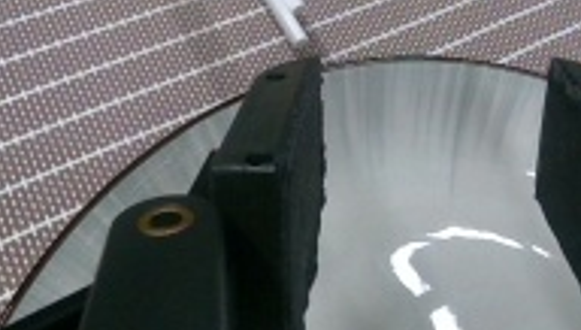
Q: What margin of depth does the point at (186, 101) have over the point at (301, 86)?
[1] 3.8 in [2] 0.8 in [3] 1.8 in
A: 1
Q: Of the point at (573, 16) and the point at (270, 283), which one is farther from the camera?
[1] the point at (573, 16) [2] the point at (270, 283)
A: 1
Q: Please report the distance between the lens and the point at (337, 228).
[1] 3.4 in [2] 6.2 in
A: 2
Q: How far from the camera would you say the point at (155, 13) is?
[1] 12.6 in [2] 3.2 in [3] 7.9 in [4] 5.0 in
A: 3
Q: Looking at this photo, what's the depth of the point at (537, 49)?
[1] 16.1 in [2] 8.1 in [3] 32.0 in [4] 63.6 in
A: 2
